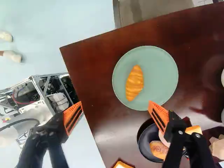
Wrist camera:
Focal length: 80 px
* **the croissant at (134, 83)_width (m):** 0.066
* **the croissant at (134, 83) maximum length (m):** 0.125
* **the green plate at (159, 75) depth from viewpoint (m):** 0.334
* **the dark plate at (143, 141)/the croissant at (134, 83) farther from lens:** dark plate
